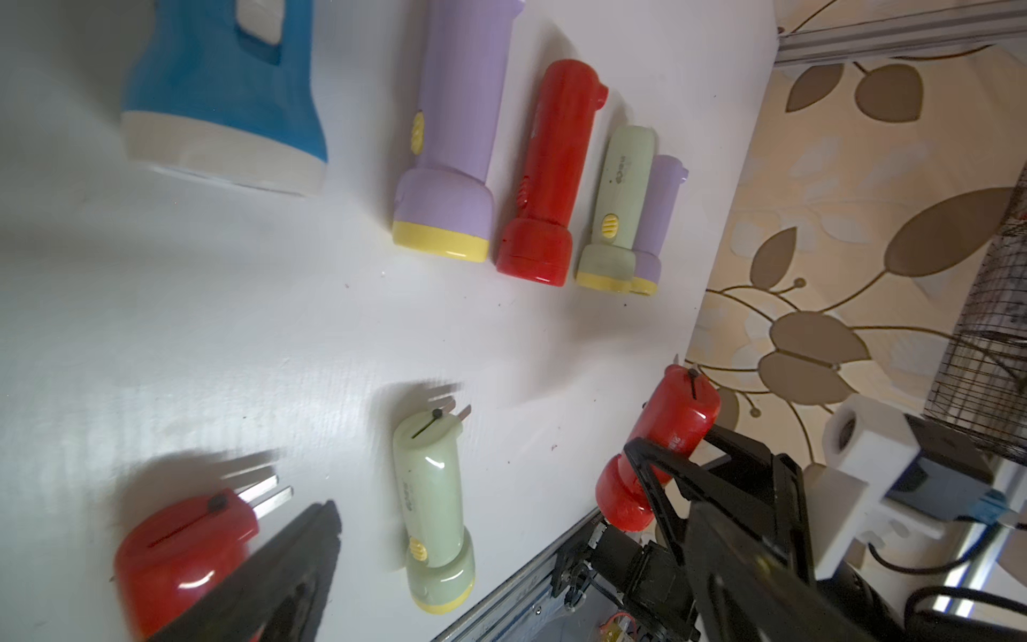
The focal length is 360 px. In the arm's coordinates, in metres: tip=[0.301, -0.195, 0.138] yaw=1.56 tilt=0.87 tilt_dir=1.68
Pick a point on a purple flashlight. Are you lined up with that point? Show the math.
Purple flashlight: pixel (444, 197)
Going straight down, the gripper lands at: (316, 369)
Offset right in the picture ≈ 0.050 m
Offset up in the picture ≈ 0.072 m
Picture right, in the arm's axes = (cos(yaw), sin(yaw)) = (cos(1.56), sin(1.56)) = (0.011, 1.000)
Picture up, in the arm's axes = (-sin(yaw), cos(yaw)) = (-1.000, 0.011)
Move = offset right · picture right + offset up · picture up = 0.050 · (0.011, 1.000) + 0.072 · (-1.000, 0.011) = (-0.071, 0.051) m
Goal = tip + move = (0.301, -0.195) + (-0.071, 0.051) = (0.230, -0.144) m
Distance to move = √((-0.071)² + 0.051²) = 0.087 m
Lined up (within 0.02 m)? 0.087 ≥ 0.02, so no
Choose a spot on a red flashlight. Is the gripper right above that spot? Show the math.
Red flashlight: pixel (536, 248)
Going straight down, the gripper lands at: (316, 369)
Offset right in the picture ≈ 0.118 m
Offset up in the picture ≈ 0.041 m
Picture right, in the arm's axes = (cos(yaw), sin(yaw)) = (cos(1.56), sin(1.56)) = (0.011, 1.000)
Picture up, in the arm's axes = (-sin(yaw), cos(yaw)) = (-1.000, 0.011)
Move = offset right · picture right + offset up · picture up = 0.118 · (0.011, 1.000) + 0.041 · (-1.000, 0.011) = (-0.040, 0.118) m
Goal = tip + move = (0.301, -0.195) + (-0.040, 0.118) = (0.261, -0.077) m
Distance to move = √((-0.040)² + 0.118²) = 0.125 m
Lined up (within 0.02 m)? 0.125 ≥ 0.02, so no
